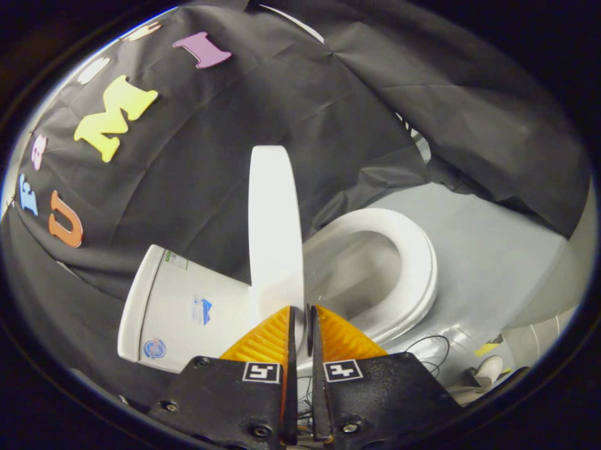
What's the distance to the tank at (177, 312) from the camera position? (in centimeters) Tell me briefly.
=> Roughly 35.0 cm from the viewpoint.
Give the depth of the spot at pixel (187, 197) relative to the camera. (in centimeters) Answer in a sentence.
=> Its depth is about 81.2 cm.
Can you see whether the spot at pixel (307, 232) or the spot at pixel (307, 78) is farther from the camera? Answer in a sentence.
=> The spot at pixel (307, 232) is further.
Estimate depth: the spot at pixel (333, 155). (in centimeters) Answer in a sentence.
=> I'd say 97.0 cm.
Find the depth of the spot at pixel (217, 153). (in centimeters) Answer in a sentence.
=> It's roughly 76.8 cm from the lens.
Looking at this photo, what's the depth of the spot at pixel (257, 84)? (in centimeters) Answer in a sentence.
=> The camera is 62.0 cm from the spot at pixel (257, 84).
